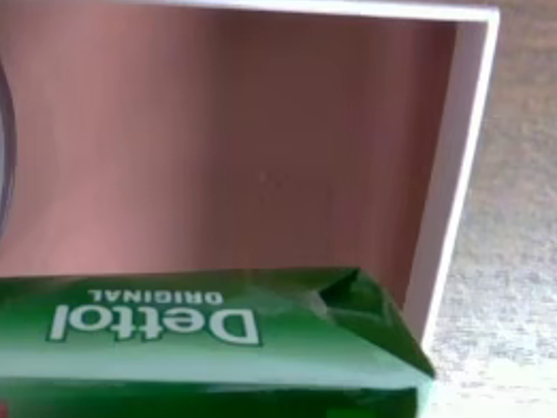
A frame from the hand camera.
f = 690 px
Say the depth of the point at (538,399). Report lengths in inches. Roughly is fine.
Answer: Measured from the camera, the point at (538,399) is 10 inches away.
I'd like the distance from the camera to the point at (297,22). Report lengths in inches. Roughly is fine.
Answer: The point at (297,22) has a depth from the camera of 8 inches.
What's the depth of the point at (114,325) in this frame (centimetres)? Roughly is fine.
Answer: From the viewpoint of this photo, the point at (114,325) is 7 centimetres away.
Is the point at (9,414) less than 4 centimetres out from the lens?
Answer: No.
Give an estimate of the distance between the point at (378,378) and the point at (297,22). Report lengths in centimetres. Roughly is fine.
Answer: The vector from the point at (378,378) to the point at (297,22) has a length of 15 centimetres.
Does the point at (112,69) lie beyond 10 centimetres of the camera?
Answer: Yes.
